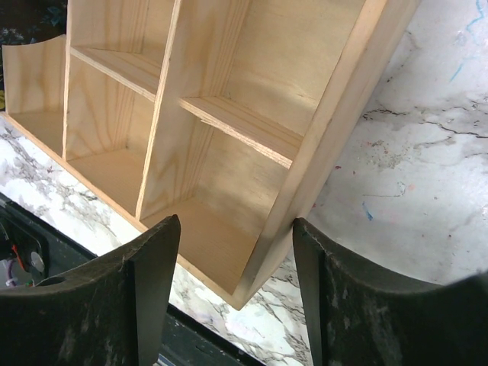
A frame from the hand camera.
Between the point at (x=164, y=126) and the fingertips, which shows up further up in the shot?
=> the point at (x=164, y=126)
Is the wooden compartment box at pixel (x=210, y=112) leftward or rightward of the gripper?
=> left
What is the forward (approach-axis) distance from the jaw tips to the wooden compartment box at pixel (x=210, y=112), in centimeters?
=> 4.0 centimeters
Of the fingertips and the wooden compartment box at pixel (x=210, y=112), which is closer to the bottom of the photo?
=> the fingertips
